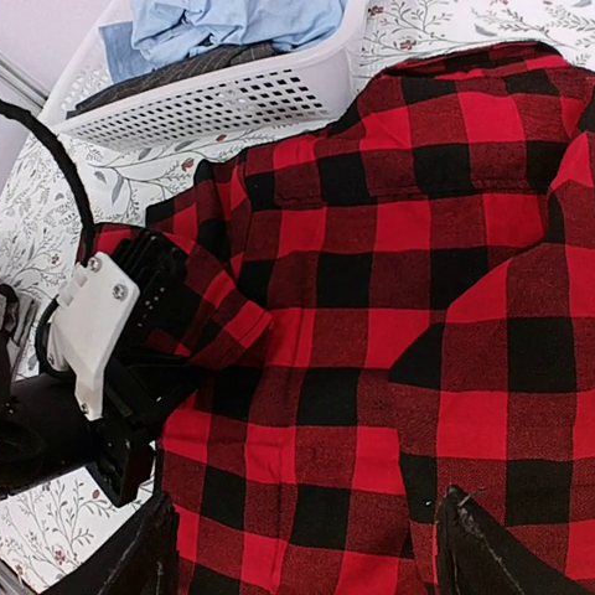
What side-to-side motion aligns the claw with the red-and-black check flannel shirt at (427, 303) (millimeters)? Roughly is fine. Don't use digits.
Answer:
Right: seventy-eight millimetres.
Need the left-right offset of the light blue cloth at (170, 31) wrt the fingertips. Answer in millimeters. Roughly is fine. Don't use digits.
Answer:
Left: one hundred thirty-one millimetres.
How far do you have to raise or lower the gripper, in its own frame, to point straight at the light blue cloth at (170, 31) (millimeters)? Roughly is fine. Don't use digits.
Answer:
Up: one hundred seventy-six millimetres.
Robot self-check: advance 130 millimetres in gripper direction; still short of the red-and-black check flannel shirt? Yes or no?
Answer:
Yes.
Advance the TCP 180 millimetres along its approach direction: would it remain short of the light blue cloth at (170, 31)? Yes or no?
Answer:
Yes.
